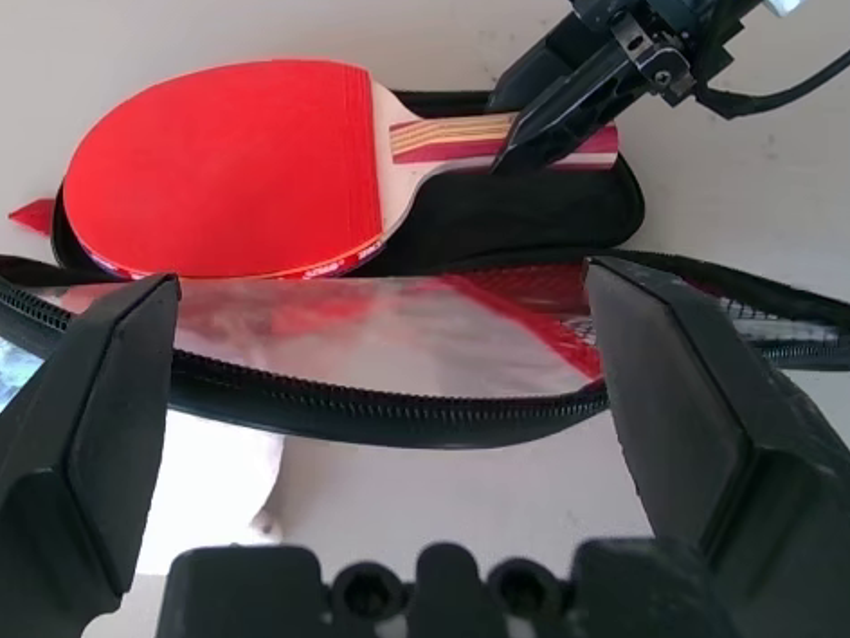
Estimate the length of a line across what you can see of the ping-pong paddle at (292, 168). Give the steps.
Real span ~ 19.3 cm
Endpoints: (69, 168), (467, 168)
Apparent span = 467 - 69 = 398 px
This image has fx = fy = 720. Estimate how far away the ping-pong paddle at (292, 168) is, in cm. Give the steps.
Depth = focal length * real span / apparent span = 720 * 19.3 / 398 = 34.9 cm
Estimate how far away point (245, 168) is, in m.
0.34
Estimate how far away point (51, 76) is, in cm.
42.8
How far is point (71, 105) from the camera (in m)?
0.41
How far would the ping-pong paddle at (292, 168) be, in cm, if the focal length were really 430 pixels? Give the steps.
Depth = focal length * real span / apparent span = 430 * 19.3 / 398 = 20.9 cm
